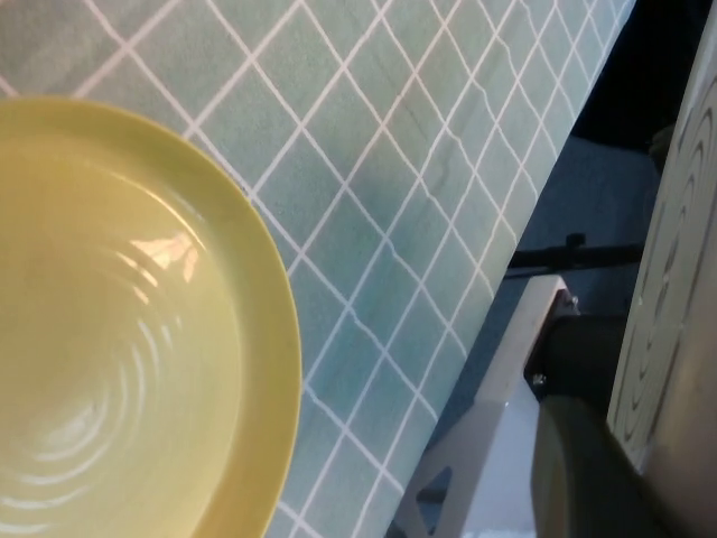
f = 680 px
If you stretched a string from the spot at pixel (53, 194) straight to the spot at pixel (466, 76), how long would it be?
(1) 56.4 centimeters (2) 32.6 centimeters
(2) 32.6 centimeters
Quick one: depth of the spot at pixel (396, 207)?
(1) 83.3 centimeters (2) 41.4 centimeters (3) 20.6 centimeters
(2) 41.4 centimeters
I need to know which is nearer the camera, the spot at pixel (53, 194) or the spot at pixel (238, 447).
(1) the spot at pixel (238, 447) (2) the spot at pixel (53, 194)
(2) the spot at pixel (53, 194)
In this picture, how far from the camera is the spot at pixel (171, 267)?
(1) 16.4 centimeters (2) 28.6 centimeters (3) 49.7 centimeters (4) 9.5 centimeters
(2) 28.6 centimeters
